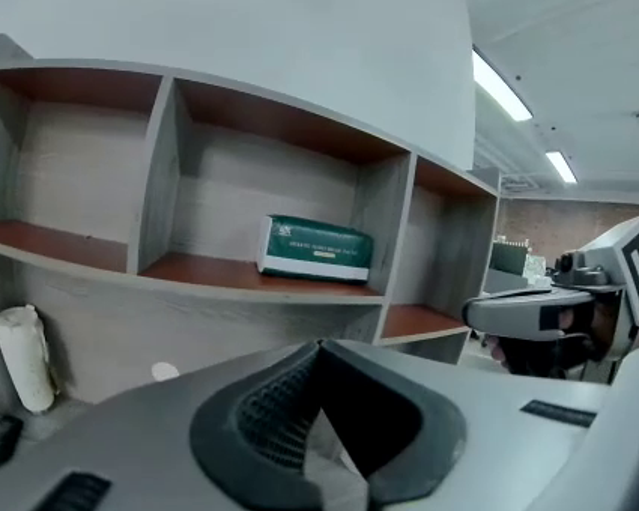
Point 493,329 has a depth from the camera of 16 cm.
The estimated distance from point 197,185 to point 305,101 is 20 cm.
The z-distance from the camera to point 197,185 is 31 cm.
